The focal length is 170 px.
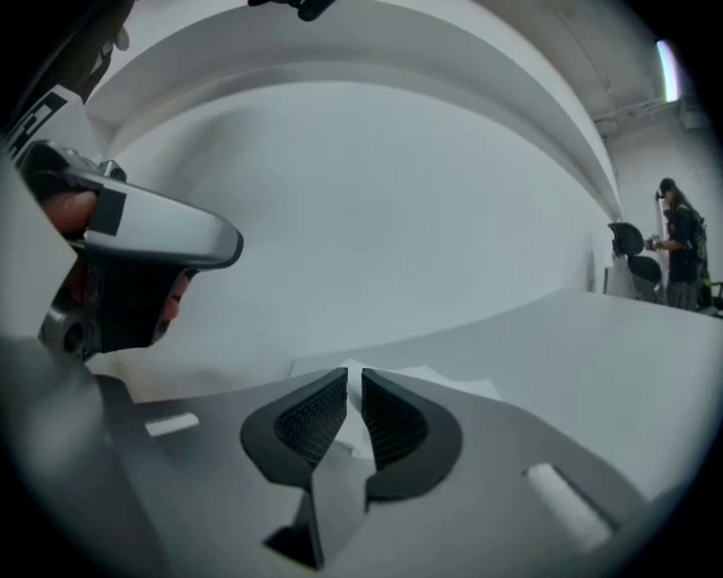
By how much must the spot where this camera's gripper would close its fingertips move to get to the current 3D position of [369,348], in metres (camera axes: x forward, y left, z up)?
(0.218, -0.025, -0.068)

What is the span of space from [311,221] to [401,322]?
0.825 ft

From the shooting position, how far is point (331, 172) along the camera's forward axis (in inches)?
10.49

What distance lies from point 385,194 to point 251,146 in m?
0.271

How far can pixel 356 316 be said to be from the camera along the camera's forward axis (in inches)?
12.26

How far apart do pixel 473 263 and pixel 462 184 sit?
7.16 inches

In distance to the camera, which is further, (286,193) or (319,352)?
(319,352)

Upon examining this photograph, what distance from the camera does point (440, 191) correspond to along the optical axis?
0.309 metres

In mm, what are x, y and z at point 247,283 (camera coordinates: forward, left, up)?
(268, 198, 5)

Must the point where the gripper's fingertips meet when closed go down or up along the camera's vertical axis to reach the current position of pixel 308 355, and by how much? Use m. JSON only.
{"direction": "down", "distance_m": 0.078}

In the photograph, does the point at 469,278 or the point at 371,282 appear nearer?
the point at 371,282

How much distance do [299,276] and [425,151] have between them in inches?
14.14

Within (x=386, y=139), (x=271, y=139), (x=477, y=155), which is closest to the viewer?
(x=271, y=139)

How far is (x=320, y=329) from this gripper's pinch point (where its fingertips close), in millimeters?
209

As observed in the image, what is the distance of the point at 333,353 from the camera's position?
1.032 feet

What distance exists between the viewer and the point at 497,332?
321mm

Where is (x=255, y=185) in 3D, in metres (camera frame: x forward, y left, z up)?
(0.244, 0.183, 0.177)

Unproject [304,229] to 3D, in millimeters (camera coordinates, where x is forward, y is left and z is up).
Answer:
(273, 96, 97)

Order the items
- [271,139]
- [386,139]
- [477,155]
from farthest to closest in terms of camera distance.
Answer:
[477,155], [386,139], [271,139]

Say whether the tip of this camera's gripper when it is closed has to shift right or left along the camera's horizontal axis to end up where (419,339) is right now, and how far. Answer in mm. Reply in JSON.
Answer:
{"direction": "right", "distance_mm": 130}

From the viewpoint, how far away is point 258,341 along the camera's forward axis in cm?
28.5

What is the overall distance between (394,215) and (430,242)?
0.297 feet

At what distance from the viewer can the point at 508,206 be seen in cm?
35.0

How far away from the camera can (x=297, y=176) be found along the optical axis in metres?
0.257

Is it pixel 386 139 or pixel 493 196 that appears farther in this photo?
pixel 493 196

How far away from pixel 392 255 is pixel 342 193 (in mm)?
142

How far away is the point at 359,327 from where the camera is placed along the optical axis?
0.316 m
